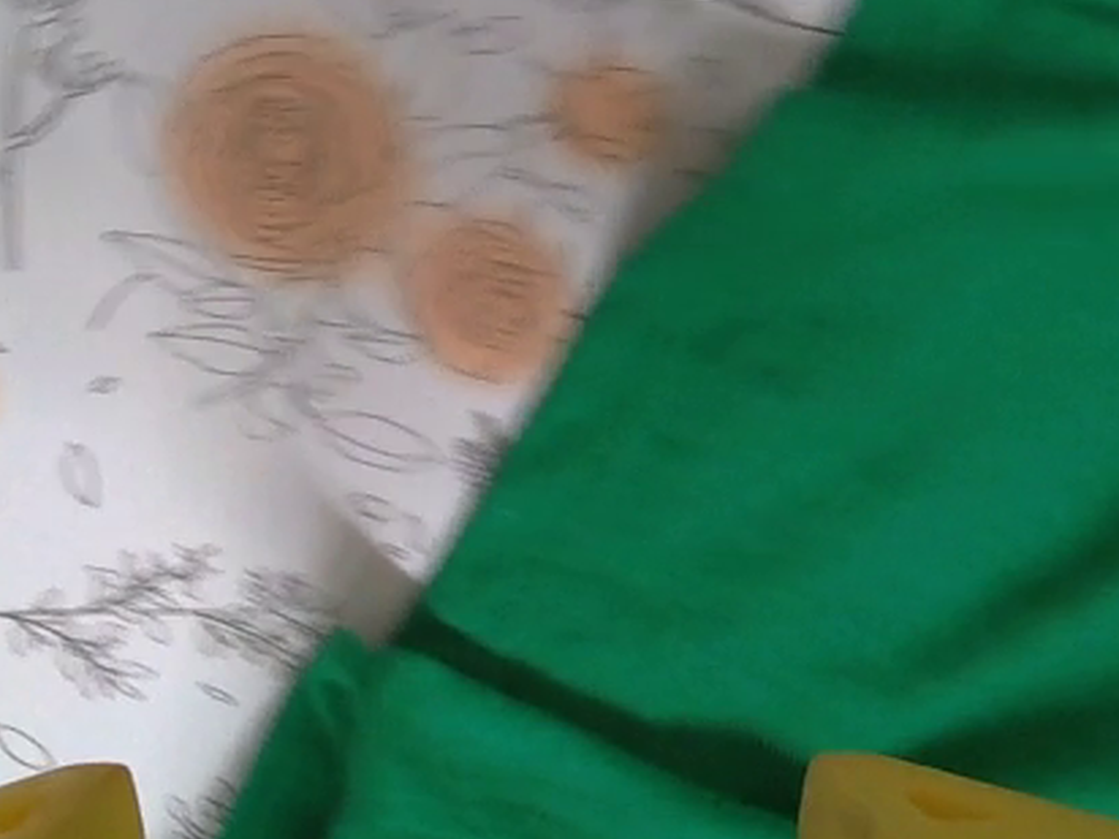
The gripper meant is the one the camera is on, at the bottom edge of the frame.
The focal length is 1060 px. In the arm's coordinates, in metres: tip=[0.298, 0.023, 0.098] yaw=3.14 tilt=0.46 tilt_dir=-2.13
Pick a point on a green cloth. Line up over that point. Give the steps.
Green cloth: pixel (916, 460)
Spot straight below the gripper: (336, 590)
Offset right in the picture: about 0.110 m
Offset up in the picture: about 0.018 m
Picture right, in the arm's axes = (cos(yaw), sin(yaw)) = (cos(3.14), sin(3.14)) = (-1.000, 0.002)
Picture up, in the arm's axes = (-sin(yaw), cos(yaw)) = (-0.002, -1.000)
Move = offset right * picture right + offset up * picture up = 0.110 * (-1.000, 0.002) + 0.018 * (-0.002, -1.000) = (-0.110, -0.018) m
Target = tip + move = (0.298, 0.023) + (-0.110, -0.018) = (0.188, 0.005) m
Distance to move = sqrt((-0.110)^2 + (-0.018)^2) = 0.111 m
Already lined up (within 0.02 m)? 0.111 >= 0.02, so no
